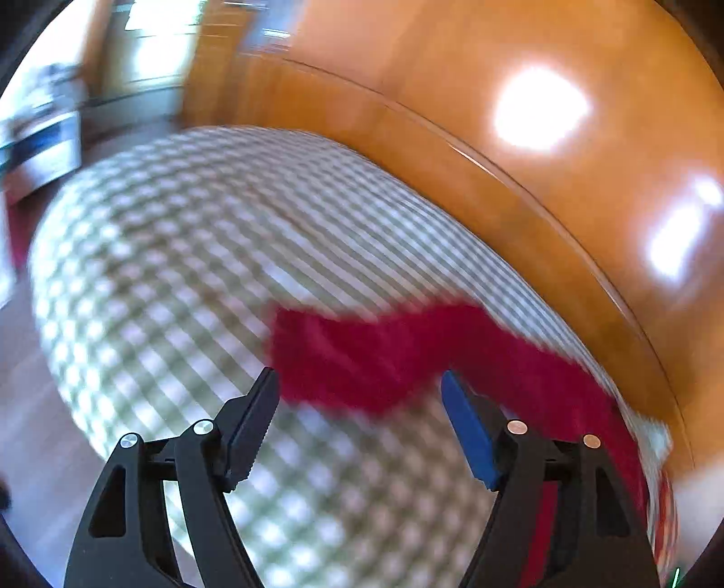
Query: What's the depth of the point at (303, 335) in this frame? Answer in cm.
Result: 22.2 centimetres
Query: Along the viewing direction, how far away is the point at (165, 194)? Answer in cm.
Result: 24.5 centimetres
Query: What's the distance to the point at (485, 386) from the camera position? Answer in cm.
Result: 27.2 centimetres
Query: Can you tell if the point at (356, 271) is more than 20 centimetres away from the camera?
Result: yep
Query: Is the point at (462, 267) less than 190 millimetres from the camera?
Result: nope
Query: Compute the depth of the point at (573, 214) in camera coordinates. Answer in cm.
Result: 43.2 centimetres
